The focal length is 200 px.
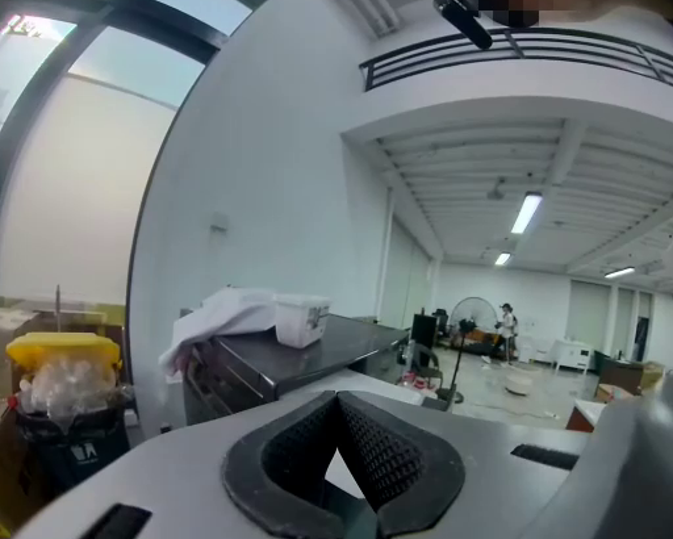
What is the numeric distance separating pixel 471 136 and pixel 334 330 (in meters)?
2.277

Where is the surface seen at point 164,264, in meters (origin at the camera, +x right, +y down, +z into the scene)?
(-0.770, -0.040, 0.732)

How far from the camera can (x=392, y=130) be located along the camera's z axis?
5.082ft

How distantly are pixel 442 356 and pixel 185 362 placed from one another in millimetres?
5035

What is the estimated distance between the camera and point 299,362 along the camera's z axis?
0.916 ft

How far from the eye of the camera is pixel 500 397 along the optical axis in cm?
215.7

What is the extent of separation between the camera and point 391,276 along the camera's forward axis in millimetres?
3207

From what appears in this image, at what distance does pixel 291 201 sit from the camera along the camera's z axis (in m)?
1.300

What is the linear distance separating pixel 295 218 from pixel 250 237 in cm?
36.5

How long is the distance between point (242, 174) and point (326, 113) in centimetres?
103.7

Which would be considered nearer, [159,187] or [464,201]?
[159,187]

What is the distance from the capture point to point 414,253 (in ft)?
13.897

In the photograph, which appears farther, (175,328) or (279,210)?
(279,210)

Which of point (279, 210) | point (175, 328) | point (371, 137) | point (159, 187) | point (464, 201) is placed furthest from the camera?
point (464, 201)

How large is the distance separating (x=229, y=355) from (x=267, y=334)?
0.127m

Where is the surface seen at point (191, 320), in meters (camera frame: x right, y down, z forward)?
(-0.307, 0.100, 0.353)

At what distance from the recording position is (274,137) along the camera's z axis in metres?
1.143

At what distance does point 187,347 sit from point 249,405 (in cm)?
20.5

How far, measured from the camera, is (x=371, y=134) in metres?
1.642

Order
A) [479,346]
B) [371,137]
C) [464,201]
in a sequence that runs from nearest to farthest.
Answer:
[371,137] → [464,201] → [479,346]

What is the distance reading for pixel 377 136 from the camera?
1641mm

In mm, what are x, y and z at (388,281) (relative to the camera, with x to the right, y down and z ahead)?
(835, 193, 3146)
